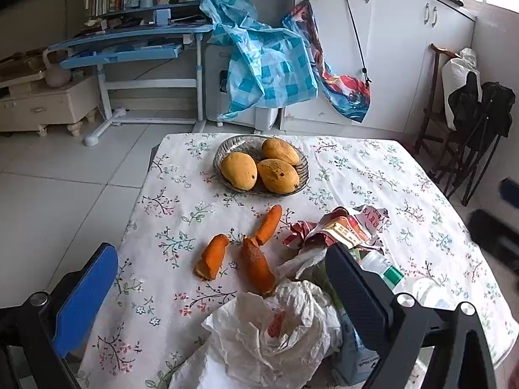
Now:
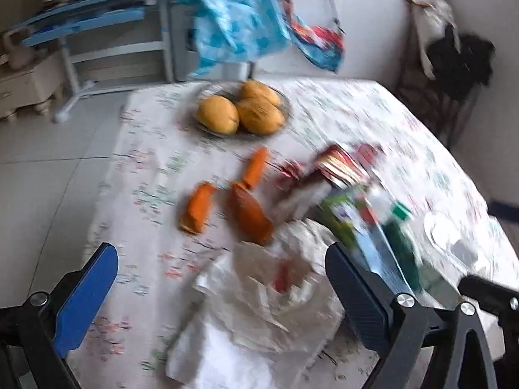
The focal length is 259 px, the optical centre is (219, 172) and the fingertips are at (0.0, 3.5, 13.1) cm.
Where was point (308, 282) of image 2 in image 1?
[297, 332]
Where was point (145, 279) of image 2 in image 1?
[159, 312]
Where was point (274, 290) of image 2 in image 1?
[268, 335]
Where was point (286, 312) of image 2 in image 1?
[276, 355]
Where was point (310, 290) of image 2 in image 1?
[298, 338]
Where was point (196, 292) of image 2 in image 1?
[202, 329]
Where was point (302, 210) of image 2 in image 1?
[301, 270]
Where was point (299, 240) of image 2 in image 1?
[293, 297]
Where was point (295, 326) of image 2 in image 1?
[281, 367]
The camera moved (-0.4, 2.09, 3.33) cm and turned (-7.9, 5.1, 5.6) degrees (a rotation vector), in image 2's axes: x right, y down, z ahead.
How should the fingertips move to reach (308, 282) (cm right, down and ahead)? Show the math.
Match in image 1: (297, 332)
Lens distortion: too large to triangulate
Depth by eye ≈ 14.7 cm
Right of the camera ≈ 5.6 cm
Down from the camera ≈ 7.0 cm
Offset = (right, down, depth) - fingertips = (5.6, 7.0, 14.7) - (0.0, 3.5, 13.1) = (5.6, 3.5, 1.6) cm
Between the fingers? no
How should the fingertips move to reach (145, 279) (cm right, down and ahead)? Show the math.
Match in image 1: (159, 312)
Lens distortion: too large to triangulate
Depth by eye ≈ 19.5 cm
Right of the camera ≈ -6.1 cm
Down from the camera ≈ 8.8 cm
Offset = (right, down, depth) - fingertips = (-6.1, 8.8, 19.5) - (0.0, 3.5, 13.1) = (-6.1, 5.3, 6.4) cm
Between the fingers? no
